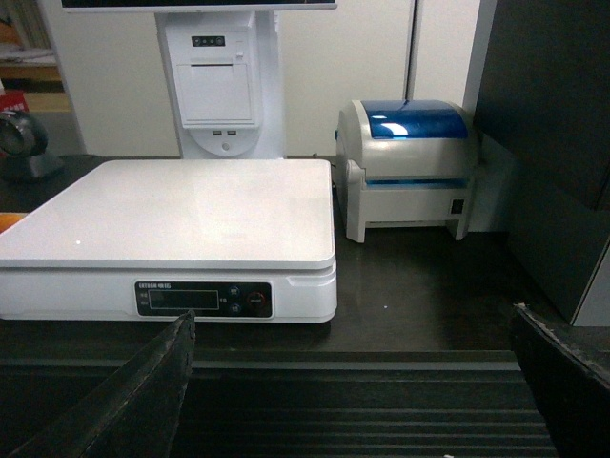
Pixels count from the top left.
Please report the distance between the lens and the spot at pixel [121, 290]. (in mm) 370 millimetres
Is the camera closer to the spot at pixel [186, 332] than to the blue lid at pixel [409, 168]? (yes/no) Yes
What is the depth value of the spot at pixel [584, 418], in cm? 7.4 centimetres
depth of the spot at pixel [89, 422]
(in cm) 6.6 centimetres
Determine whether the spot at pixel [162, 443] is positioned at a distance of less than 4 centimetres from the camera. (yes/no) No
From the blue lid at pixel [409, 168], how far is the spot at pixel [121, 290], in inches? 14.1 inches
